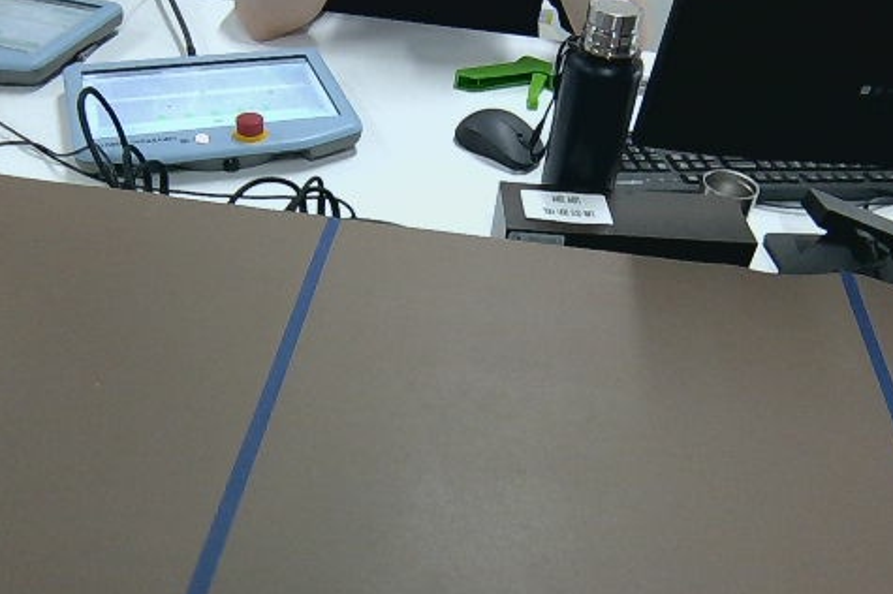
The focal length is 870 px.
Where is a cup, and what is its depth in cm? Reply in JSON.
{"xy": [719, 181], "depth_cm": 88.7}
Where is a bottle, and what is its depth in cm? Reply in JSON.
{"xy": [600, 68], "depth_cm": 74.8}
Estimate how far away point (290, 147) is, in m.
0.90
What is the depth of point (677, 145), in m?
0.74
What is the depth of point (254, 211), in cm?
67.1
